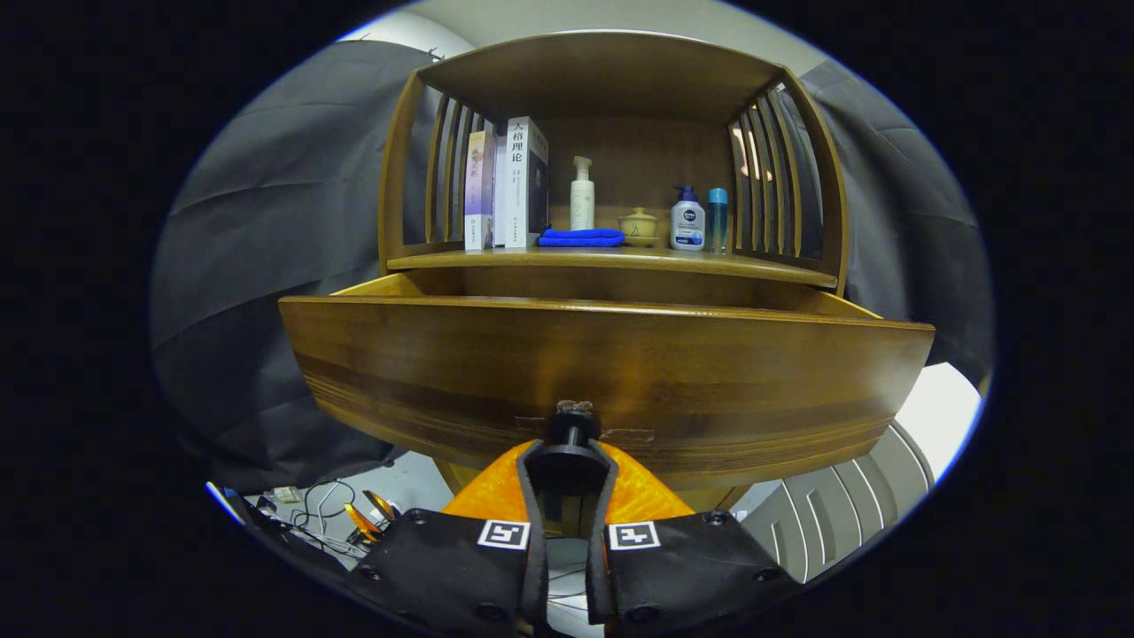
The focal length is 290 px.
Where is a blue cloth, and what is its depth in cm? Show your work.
Position in the image: (600, 236)
Endpoints: (539, 237), (624, 237)
Size in the image = 624 - 539 = 85 px
Physical size ≈ 13.1 cm
Depth = focal length · physical size / size in the image = 290 · 13.1 / 85 = 44.7 cm
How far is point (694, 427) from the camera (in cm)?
14.0
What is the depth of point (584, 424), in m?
0.14
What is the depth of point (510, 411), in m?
0.15
